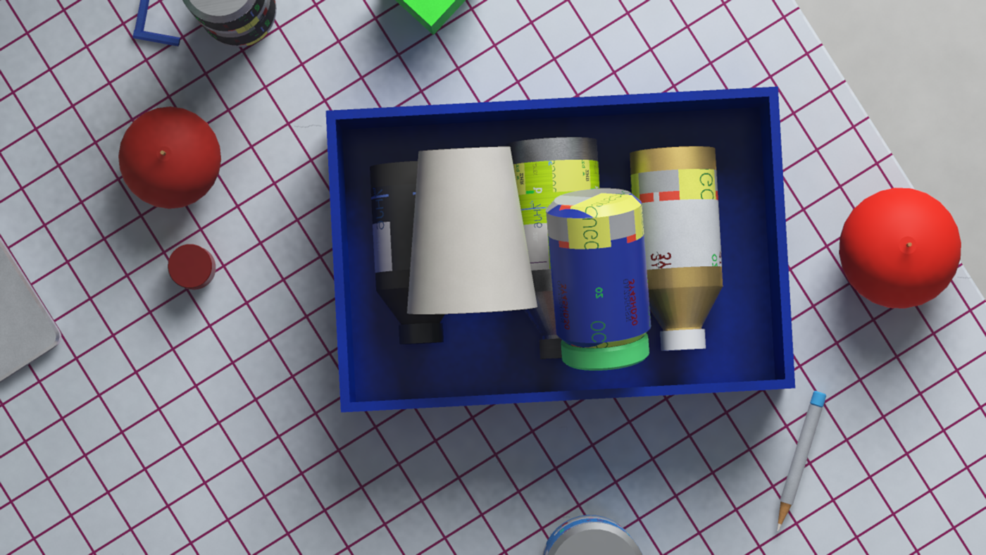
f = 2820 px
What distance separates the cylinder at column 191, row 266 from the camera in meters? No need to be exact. 1.9
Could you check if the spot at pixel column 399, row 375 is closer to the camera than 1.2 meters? nope
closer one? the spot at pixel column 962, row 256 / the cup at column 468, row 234 cup at column 468, row 234
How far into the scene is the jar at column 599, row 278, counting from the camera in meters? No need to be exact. 1.8
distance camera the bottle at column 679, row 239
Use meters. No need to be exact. 1.9
